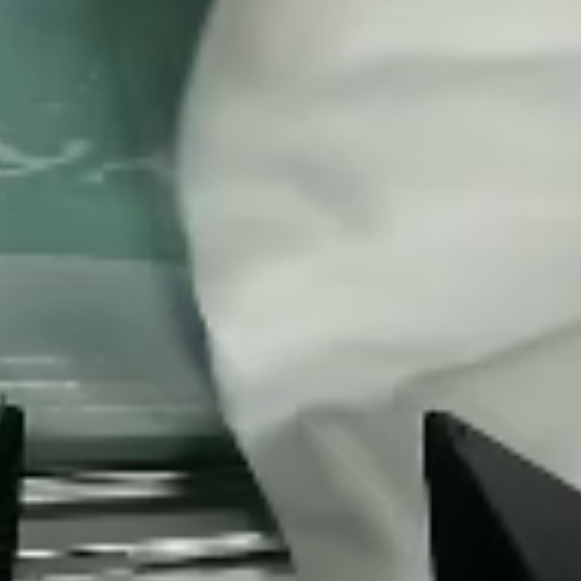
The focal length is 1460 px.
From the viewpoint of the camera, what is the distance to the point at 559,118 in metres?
0.210

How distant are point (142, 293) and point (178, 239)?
0.043 feet

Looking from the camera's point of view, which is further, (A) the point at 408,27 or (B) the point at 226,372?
(B) the point at 226,372

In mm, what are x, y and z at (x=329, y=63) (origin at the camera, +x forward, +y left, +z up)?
(179, -5, 28)

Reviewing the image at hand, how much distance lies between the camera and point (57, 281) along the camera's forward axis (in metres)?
0.207

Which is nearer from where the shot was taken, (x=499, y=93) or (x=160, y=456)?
(x=499, y=93)

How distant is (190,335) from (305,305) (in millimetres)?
21

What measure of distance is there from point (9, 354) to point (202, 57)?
2.57 inches

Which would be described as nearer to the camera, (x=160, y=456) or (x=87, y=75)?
(x=87, y=75)

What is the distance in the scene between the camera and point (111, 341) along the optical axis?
22.6cm

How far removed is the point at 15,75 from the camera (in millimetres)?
167

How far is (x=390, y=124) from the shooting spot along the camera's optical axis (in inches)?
7.70

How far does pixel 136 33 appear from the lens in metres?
0.168

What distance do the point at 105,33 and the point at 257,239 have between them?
0.049 meters

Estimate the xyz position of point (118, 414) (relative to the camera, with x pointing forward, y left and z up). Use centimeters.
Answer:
(24.6, 2.9, -2.1)

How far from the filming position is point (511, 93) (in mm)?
200

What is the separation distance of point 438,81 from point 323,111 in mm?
16

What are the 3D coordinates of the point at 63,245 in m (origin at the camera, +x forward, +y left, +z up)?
(0.199, 0.031, 0.006)

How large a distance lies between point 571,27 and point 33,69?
0.071 m

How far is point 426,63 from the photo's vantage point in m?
0.185

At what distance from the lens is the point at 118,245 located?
204 millimetres
